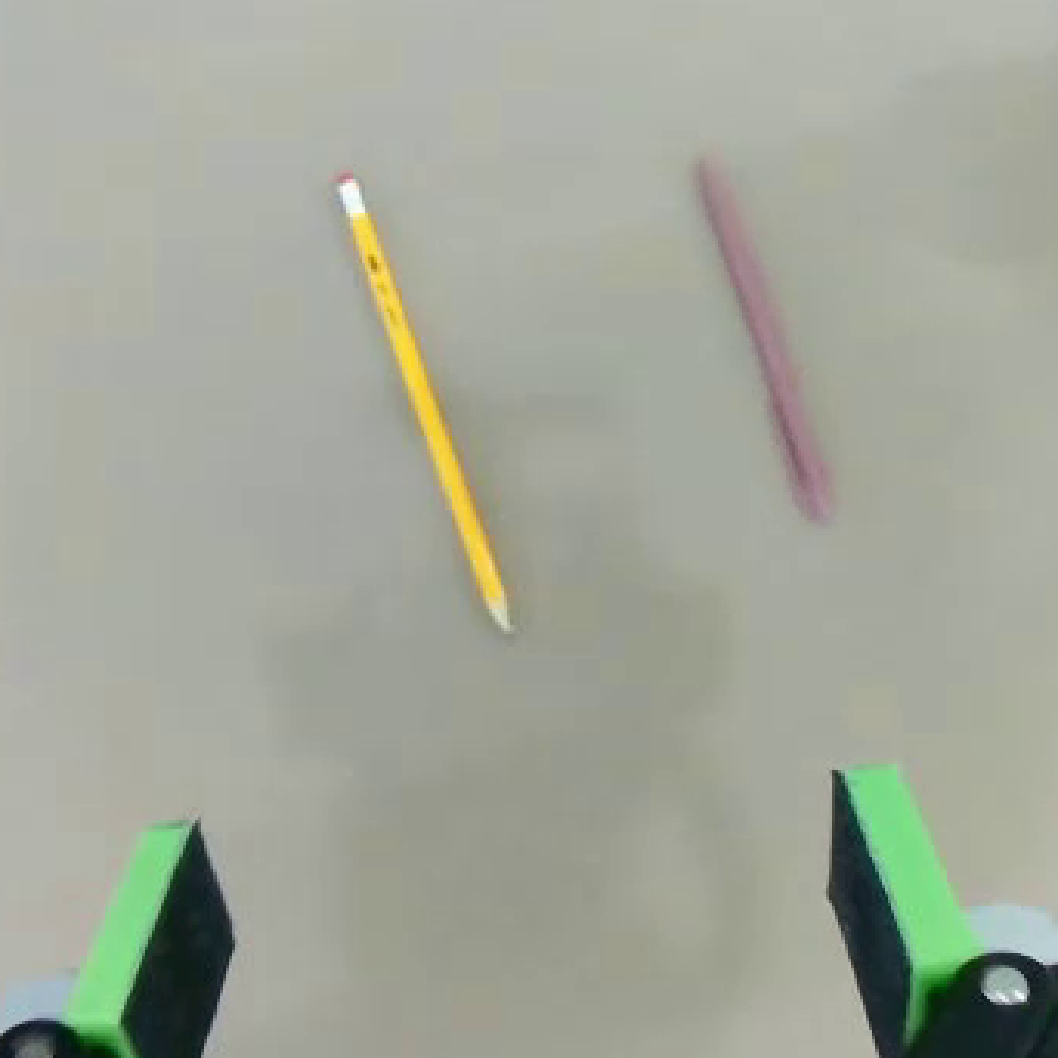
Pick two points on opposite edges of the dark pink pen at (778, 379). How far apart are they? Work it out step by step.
Actual span ≈ 14.4 cm
Endpoints: (711, 163), (822, 520)
Span in the image = √((822 − 711)² + (520 − 163)²) = 374 px
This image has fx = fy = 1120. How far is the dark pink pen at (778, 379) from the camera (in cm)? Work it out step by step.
Depth = focal length × actual span / span in the image = 1120 × 14.4 / 374 = 43.1 cm
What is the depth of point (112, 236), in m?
0.424
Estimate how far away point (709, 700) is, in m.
0.414
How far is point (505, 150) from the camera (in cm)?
42.0
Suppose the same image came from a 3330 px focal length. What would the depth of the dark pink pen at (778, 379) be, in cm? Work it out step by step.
Depth = focal length × actual span / span in the image = 3330 × 14.4 / 374 = 128.2 cm
